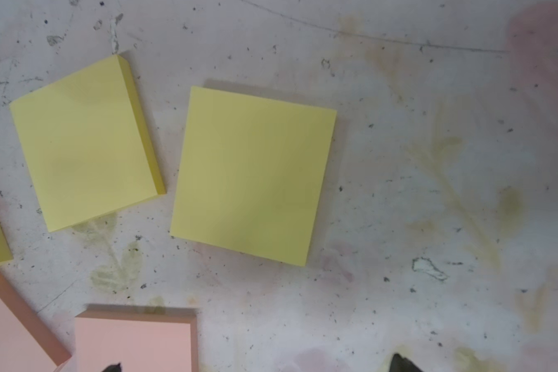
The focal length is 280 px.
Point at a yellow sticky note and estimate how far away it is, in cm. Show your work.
Pixel: (257, 143)
Opposite edges: (180, 164), (320, 188)
Apparent size = √((320 - 180)² + (188 - 164)²) = 142 px
Actual size ≈ 7.7 cm
Depth = focal length × actual size / apparent size = 280 × 7.7 / 142 = 15.2 cm
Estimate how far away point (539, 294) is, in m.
0.14
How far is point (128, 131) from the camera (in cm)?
15.8
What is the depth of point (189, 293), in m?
0.17
